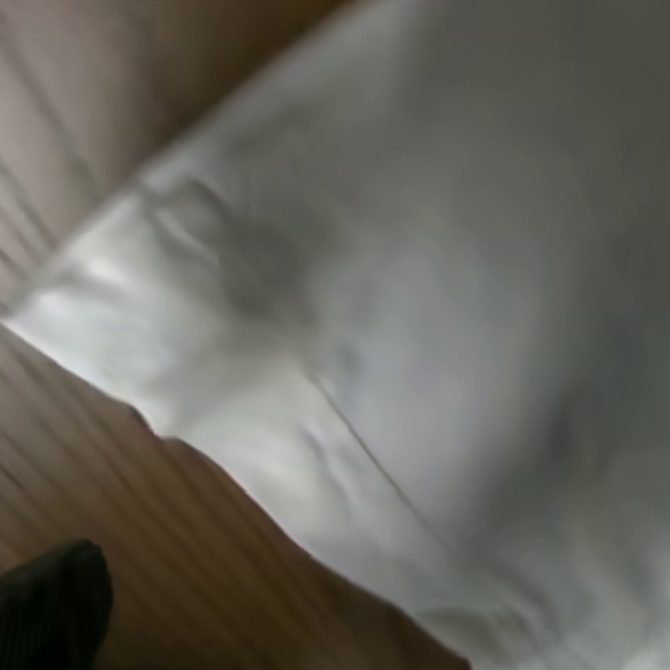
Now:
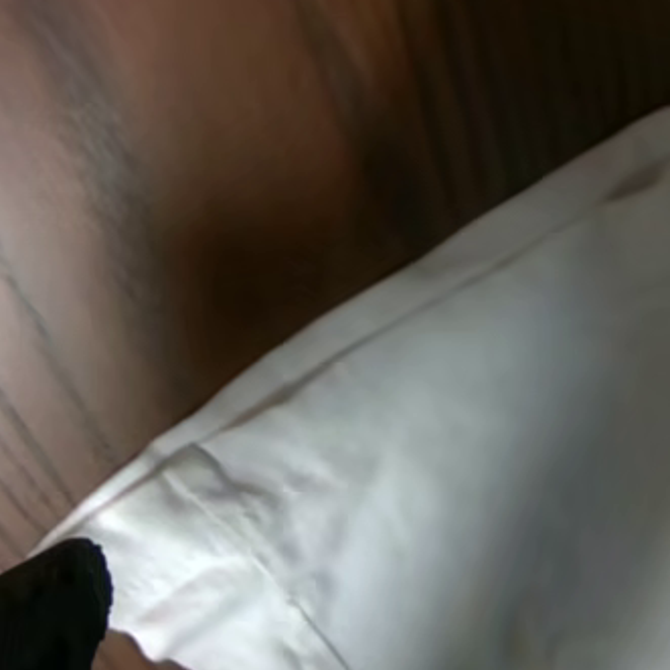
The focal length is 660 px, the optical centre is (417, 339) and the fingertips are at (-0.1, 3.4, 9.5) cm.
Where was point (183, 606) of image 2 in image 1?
[188, 374]
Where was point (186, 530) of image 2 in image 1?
[186, 282]
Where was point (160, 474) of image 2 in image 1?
[153, 213]
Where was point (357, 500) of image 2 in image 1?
[384, 261]
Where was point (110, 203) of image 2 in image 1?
out of view
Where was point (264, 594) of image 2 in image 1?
[280, 366]
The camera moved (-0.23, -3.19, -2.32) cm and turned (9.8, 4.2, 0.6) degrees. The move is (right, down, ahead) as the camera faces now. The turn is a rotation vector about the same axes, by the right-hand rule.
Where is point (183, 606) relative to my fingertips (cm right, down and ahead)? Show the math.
Match in image 1: (188, 374)
Lens distortion: small
Without the rotation = (188, 374) rotated by (-9.8, -4.2, -0.6) degrees = (127, 495)
Parallax in y = 495 - 606 = -111 px
Pixels from centre = 495 - 339 = 156 px
Depth = (focal length · move down - pixels from centre · move ahead) / parallax = (660 · (-3.19) - 156 · (-2.32)) / (-111) = (-2105.4 - (-361.92)) / (-111) = -1743.48 / (-111) = 15.7 cm
Right of the camera = (x - centre x) · depth / focal length = (183 - 417) · 15.7 / 660 = -5.6 cm
Down from the camera = (y - centre y) · depth / focal length = (606 - 339) · 15.7 / 660 = 6.4 cm
Offset = (right, down, depth) - fingertips = (-5.6, 6.4, 15.7) - (-0.1, 3.4, 9.5) = (-5.5, 3.0, 6.2) cm
Between the fingers? no
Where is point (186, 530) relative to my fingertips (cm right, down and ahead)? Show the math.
Match in image 1: (186, 282)
Lens distortion: small
Without the rotation = (186, 282) rotated by (-9.8, -4.2, -0.6) degrees = (130, 398)
Parallax in y = 398 - 530 = -132 px
Pixels from centre = 398 - 339 = 59 px
Depth = (focal length · move down - pixels from centre · move ahead) / parallax = (660 · (-3.19) - 59 · (-2.32)) / (-132) = (-2105.4 - (-136.88)) / (-132) = -1968.52 / (-132) = 14.9 cm
Right of the camera = (x - centre x) · depth / focal length = (186 - 417) · 14.9 / 660 = -5.2 cm
Down from the camera = (y - centre y) · depth / focal length = (530 - 339) · 14.9 / 660 = 4.3 cm
Offset = (right, down, depth) - fingertips = (-5.2, 4.3, 14.9) - (-0.1, 3.4, 9.5) = (-5.1, 0.9, 5.4) cm
Between the fingers? no
